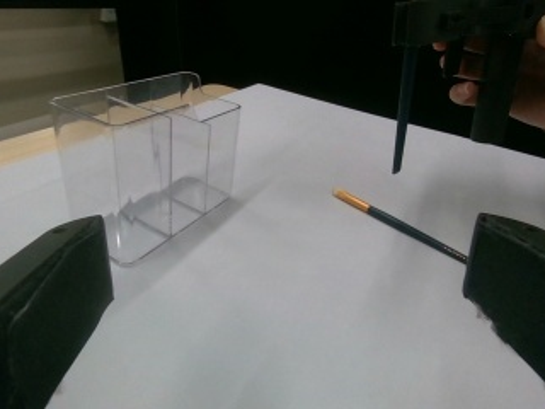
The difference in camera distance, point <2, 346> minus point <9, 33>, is -119.2 cm.
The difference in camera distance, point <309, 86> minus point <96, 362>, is 76.8 cm.
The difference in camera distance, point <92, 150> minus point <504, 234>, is 13.7 cm.
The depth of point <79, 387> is 17.1 cm.
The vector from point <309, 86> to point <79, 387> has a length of 89.2 cm.
